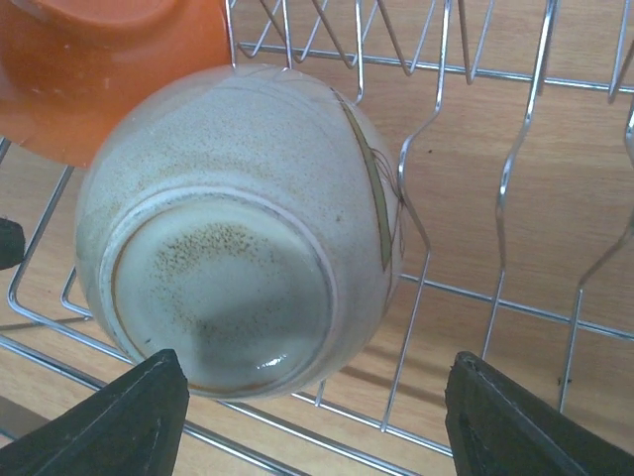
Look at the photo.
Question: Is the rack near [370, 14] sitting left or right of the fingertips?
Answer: With respect to the fingers, the rack near [370, 14] is located on the right.

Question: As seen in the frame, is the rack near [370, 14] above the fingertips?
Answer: Yes.

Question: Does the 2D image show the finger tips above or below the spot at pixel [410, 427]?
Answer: In the 2D image, the finger tips are above the spot at pixel [410, 427].

